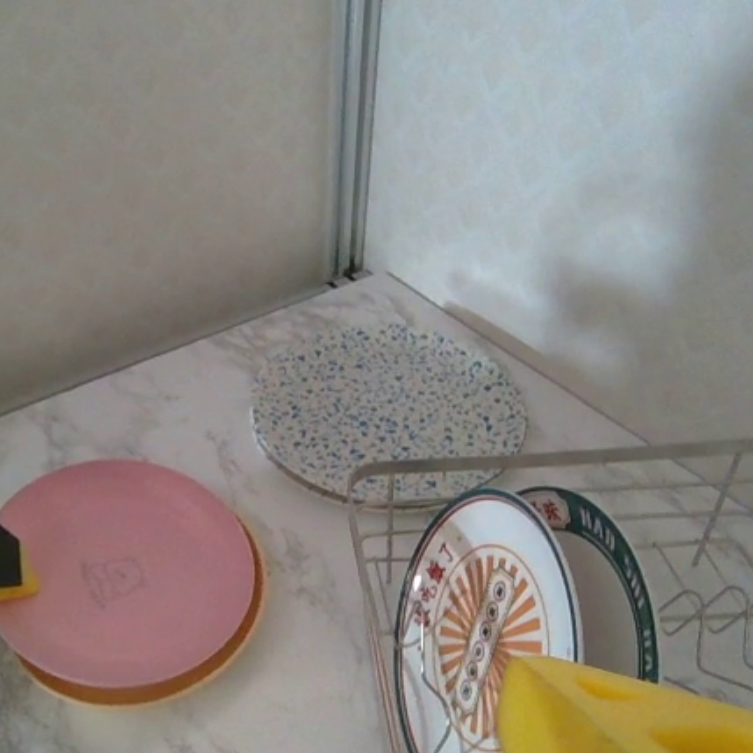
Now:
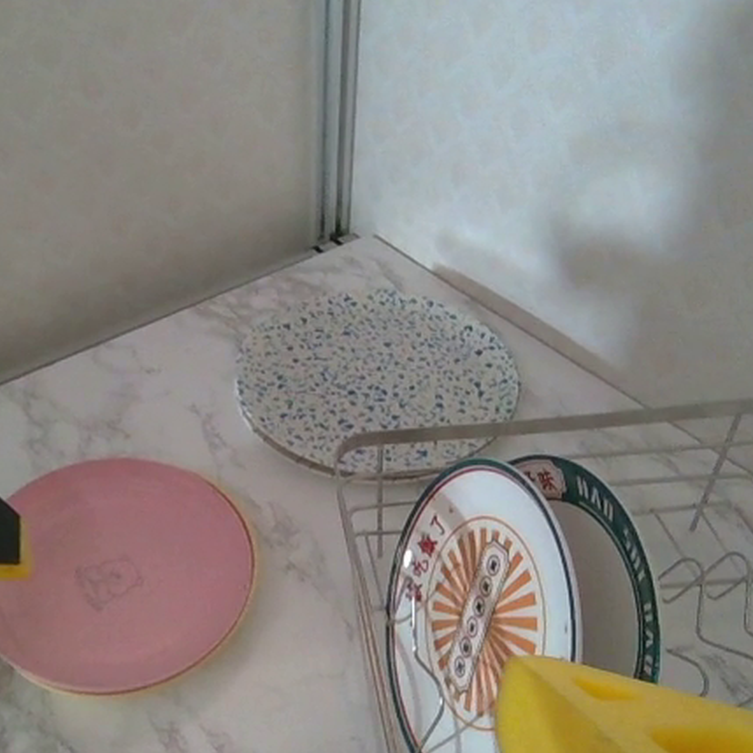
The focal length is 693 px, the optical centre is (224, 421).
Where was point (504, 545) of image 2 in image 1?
[510, 571]
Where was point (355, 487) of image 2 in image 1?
[366, 514]
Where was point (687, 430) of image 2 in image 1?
[689, 468]
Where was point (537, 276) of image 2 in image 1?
[544, 316]
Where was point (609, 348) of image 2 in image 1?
[614, 387]
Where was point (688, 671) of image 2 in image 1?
hidden
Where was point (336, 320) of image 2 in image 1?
[349, 353]
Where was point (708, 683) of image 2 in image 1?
hidden
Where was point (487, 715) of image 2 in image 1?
[492, 737]
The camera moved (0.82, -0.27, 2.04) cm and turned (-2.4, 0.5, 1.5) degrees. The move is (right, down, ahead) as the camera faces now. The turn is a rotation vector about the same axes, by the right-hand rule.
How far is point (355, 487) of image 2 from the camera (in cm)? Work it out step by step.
In image 1: (366, 514)
Lens distortion: small
Corrected for the turn = (366, 514) rotated by (2.4, -0.5, -1.5) degrees = (361, 481)
Parallax in x = 361 − 355 = 6 px, too small to triangulate
Estimated depth ≈ 56.9 cm
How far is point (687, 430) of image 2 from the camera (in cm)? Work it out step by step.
In image 1: (689, 468)
Lens distortion: small
Corrected for the turn = (689, 468) rotated by (2.4, -0.5, -1.5) degrees = (680, 427)
Parallax in x = 680 − 687 = -7 px, too small to triangulate
Estimated depth ≈ 57.7 cm
